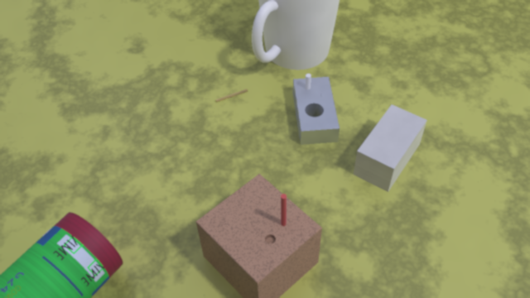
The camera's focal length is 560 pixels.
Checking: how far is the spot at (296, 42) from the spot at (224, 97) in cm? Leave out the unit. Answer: 9
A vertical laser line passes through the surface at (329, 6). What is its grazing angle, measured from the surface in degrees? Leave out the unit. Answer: 4
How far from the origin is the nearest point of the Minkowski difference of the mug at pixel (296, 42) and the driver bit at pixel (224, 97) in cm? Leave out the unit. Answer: 3
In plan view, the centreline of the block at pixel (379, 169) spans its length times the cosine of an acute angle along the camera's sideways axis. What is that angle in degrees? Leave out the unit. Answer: 56
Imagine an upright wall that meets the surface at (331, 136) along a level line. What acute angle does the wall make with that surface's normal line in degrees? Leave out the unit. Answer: 90
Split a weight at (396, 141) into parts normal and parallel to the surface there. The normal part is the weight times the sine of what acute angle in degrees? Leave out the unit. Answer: 90
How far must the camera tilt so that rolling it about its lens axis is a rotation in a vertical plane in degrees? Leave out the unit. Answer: 51
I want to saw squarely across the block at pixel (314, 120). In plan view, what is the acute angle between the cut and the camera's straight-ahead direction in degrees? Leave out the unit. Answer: 86
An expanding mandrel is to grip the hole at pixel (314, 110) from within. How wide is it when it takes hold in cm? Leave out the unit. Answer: 2
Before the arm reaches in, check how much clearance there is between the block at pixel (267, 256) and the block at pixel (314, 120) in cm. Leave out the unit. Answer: 8
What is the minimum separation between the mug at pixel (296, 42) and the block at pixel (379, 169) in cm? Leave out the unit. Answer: 11
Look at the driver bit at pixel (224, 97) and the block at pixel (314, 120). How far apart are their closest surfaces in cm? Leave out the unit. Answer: 5
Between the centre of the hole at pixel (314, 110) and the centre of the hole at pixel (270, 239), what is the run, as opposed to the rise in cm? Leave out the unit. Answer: 16
